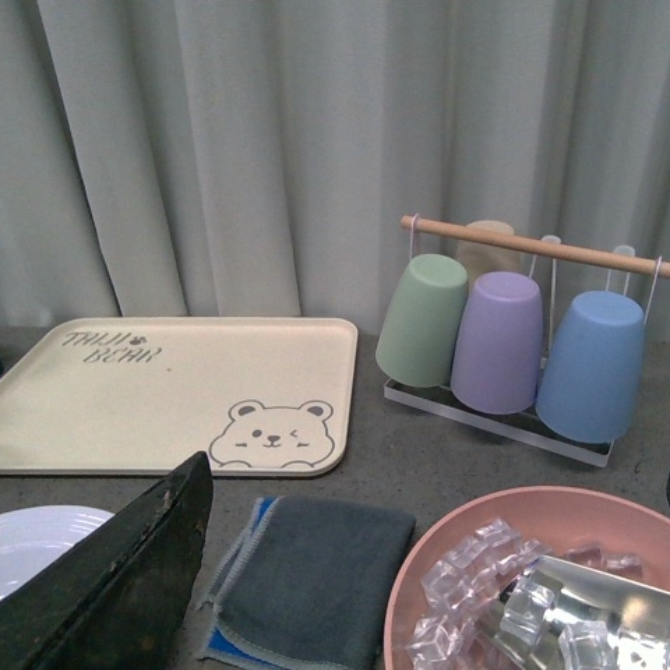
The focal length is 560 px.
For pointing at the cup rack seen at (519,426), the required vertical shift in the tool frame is down.
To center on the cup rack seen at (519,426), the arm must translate right.
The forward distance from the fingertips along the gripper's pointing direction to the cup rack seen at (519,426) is 33.8 cm.
